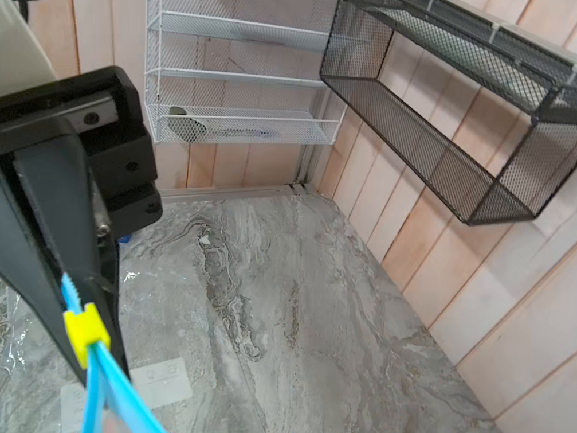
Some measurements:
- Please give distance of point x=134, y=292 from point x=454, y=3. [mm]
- 563 mm
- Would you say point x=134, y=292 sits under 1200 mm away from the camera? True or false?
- True
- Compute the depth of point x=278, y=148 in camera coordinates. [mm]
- 835 mm
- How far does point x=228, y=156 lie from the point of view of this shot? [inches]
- 31.6 in
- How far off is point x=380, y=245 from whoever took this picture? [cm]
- 71.7 cm
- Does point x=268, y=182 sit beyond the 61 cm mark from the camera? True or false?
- True
